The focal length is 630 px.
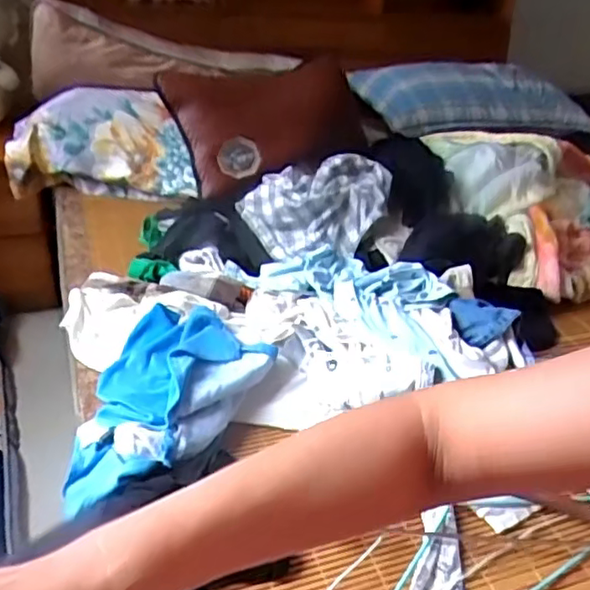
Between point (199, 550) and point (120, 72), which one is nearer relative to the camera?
point (199, 550)

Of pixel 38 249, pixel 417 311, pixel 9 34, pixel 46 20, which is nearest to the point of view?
pixel 417 311

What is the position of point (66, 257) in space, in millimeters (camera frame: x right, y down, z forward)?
(-390, -64, 1078)

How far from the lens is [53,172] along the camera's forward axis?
4.124 feet

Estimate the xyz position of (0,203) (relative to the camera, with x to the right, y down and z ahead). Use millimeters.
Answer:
(-667, -208, 1429)

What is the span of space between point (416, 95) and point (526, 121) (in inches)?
17.32

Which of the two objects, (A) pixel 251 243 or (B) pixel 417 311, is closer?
(B) pixel 417 311

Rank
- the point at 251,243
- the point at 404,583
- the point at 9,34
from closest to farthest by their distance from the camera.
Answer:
the point at 404,583 → the point at 251,243 → the point at 9,34

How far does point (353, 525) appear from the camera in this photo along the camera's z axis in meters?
0.35

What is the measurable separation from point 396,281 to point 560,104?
1.42 metres

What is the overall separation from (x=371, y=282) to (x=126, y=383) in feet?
1.20

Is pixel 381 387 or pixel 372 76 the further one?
pixel 372 76

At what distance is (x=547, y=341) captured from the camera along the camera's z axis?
1065 mm

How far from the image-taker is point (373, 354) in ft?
2.76

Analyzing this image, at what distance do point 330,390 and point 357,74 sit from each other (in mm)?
1350

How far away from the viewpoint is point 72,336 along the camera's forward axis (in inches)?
36.08

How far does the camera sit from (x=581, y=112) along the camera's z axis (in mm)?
2078

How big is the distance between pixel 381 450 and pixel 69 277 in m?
0.82

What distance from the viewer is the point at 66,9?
3.863ft

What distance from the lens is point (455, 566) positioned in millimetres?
678

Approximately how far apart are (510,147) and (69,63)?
3.077 feet

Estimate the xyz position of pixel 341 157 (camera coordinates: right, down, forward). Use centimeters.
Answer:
(8.1, -23.9, 109.9)

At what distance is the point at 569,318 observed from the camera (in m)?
1.09
